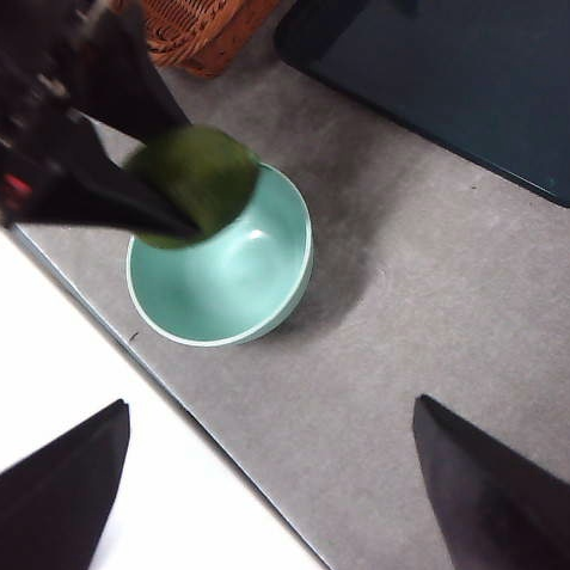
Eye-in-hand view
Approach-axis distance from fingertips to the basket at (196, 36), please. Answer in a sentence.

That'd be 30 centimetres.

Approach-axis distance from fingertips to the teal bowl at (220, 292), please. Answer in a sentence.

That'd be 24 centimetres.

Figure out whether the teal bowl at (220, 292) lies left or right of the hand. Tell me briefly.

Hmm, left.

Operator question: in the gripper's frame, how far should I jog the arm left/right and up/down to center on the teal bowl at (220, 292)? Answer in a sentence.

Move 4 centimetres left and 7 centimetres down.

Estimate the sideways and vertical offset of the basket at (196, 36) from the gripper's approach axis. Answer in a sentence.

The gripper should go 5 centimetres left and 10 centimetres up.

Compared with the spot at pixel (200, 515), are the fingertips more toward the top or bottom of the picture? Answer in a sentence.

The fingertips are closer to the top edge than the spot at pixel (200, 515).

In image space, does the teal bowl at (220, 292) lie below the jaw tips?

No.

